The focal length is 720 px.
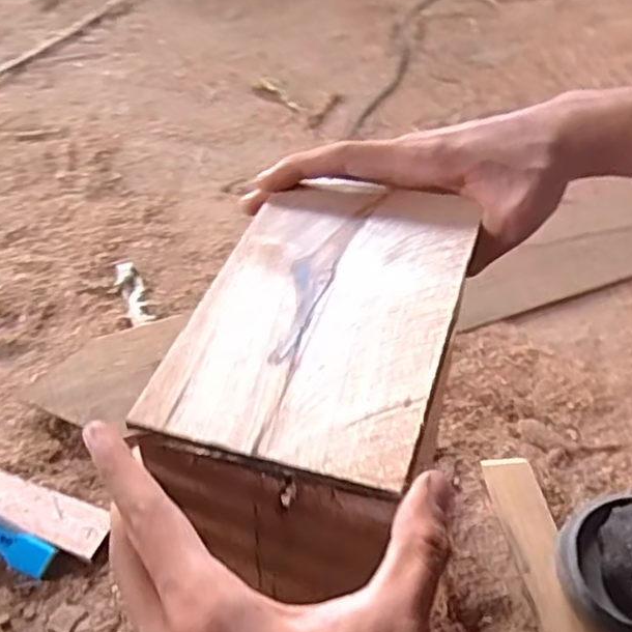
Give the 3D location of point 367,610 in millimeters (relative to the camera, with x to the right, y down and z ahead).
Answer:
(17, 96, 233)

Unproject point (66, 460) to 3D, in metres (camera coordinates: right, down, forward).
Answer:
(-0.195, 0.113, 0.556)

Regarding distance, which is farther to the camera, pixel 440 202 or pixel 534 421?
pixel 534 421

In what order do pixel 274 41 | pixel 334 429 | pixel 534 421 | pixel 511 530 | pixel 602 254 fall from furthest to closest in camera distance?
pixel 274 41 > pixel 602 254 > pixel 534 421 > pixel 511 530 > pixel 334 429

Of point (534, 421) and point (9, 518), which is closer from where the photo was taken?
point (9, 518)

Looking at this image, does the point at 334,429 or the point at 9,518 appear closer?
the point at 334,429

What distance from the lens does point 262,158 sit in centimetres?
89.7

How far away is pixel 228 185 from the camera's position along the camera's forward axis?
83.3cm

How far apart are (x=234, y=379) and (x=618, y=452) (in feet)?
1.28

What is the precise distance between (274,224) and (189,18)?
103.6 cm

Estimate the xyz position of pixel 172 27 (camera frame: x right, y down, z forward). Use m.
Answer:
(-0.245, -0.490, 1.244)

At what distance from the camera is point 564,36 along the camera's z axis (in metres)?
1.22

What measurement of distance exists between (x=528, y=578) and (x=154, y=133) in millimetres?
706

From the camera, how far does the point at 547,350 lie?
2.129 ft

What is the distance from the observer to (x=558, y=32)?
123.1 cm

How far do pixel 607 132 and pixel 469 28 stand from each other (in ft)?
3.07

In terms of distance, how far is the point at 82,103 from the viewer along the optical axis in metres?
1.03

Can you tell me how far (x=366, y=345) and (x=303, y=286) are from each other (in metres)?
0.05

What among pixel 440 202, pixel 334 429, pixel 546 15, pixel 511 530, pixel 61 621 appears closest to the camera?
pixel 334 429

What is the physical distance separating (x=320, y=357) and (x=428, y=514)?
0.280 feet

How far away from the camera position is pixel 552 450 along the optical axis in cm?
57.0

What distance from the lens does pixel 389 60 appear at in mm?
1128

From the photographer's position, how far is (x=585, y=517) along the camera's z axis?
501 mm
